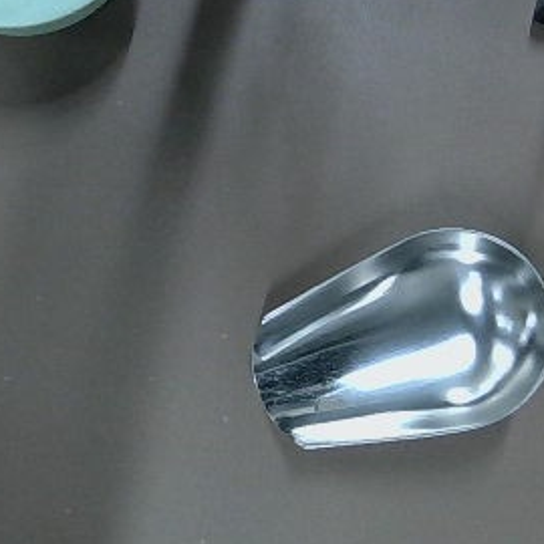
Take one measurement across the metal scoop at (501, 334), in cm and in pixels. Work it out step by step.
Actual span ≈ 8.4 cm
Edge pixels: (490, 237), (511, 411)
Span in pixels = sqrt((511 - 490)^2 + (411 - 237)^2) = 175 px
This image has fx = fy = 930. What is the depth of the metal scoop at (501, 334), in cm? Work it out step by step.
Distance = focal length * actual span / span in pixels = 930 * 8.4 / 175 = 44.6 cm
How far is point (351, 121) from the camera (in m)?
0.495
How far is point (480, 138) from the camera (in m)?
0.495
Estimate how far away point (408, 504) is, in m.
0.478
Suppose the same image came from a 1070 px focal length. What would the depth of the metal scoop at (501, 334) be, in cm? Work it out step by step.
Distance = focal length * actual span / span in pixels = 1070 * 8.4 / 175 = 51.4 cm
